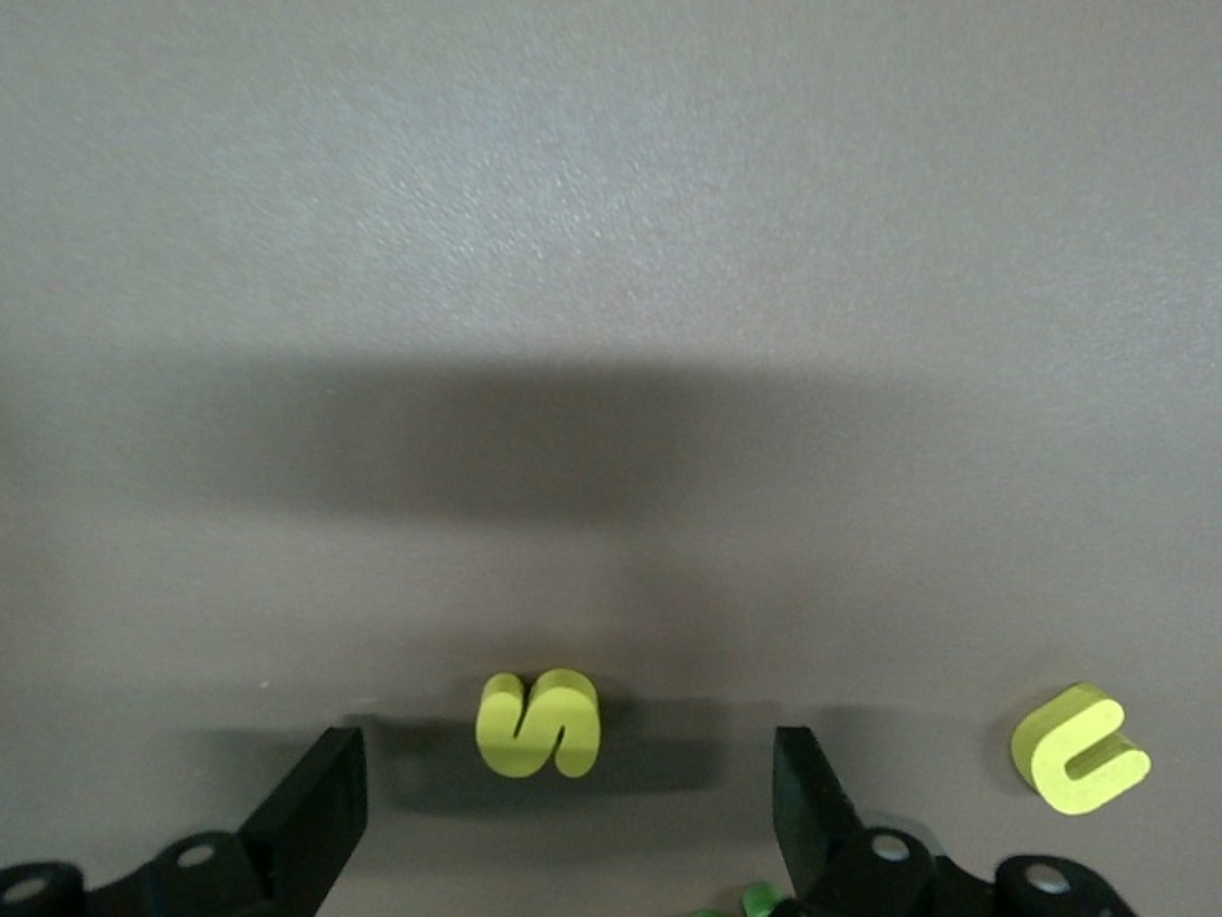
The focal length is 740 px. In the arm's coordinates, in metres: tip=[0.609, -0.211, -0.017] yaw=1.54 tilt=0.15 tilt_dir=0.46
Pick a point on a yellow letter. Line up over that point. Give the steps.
Yellow letter: at (520, 734)
Spot straight below the gripper: (570, 746)
Gap right in the image ≈ -0.010 m
Gap up in the image ≈ 0.014 m
Image right, in the arm's axes = (cos(yaw), sin(yaw)) = (cos(1.54), sin(1.54)) = (0.031, 1.000)
Image up, in the arm's axes = (-sin(yaw), cos(yaw)) = (-1.000, 0.031)
Move = gap right * image right + gap up * image up = -0.010 * (0.031, 1.000) + 0.014 * (-1.000, 0.031) = (-0.014, -0.010) m
Target = tip + move = (0.609, -0.211) + (-0.014, -0.010) = (0.595, -0.221) m
Distance to move = sqrt((-0.014)^2 + (-0.010)^2) = 0.017 m
Lined up already (within 0.02 m)? 0.017 < 0.02, so yes
